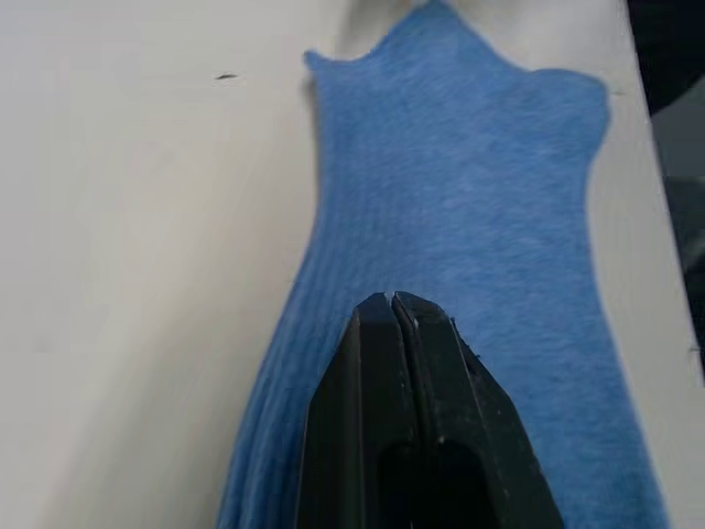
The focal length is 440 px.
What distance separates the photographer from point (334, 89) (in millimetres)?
150

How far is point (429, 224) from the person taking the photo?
120mm

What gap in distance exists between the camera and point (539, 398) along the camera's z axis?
0.100 meters

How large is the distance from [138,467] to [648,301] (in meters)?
0.141

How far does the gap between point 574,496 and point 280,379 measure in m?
0.066

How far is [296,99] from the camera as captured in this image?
0.169 m

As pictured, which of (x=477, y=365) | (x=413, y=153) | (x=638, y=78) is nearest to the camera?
(x=477, y=365)

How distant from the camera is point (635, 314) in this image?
121mm

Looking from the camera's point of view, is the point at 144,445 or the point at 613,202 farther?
the point at 613,202

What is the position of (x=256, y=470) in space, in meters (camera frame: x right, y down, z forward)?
(-0.019, 0.041, 0.086)

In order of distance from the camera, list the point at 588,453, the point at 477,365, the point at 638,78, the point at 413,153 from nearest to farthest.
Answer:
the point at 477,365, the point at 588,453, the point at 413,153, the point at 638,78

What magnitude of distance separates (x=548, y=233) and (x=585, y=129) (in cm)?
5.2

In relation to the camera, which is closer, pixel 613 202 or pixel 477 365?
pixel 477 365

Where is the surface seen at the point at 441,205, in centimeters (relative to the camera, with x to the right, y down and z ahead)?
(2.6, -1.7, 12.4)

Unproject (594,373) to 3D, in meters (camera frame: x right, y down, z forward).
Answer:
(0.060, 0.026, 0.105)

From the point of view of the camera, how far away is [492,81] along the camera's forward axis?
15.2cm

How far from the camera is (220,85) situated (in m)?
0.174

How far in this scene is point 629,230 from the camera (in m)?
0.139

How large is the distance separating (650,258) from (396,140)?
8.7 cm

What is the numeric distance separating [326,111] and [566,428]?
0.116m

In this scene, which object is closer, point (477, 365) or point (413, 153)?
point (477, 365)

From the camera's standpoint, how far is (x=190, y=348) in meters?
0.110

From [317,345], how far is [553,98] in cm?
12.1
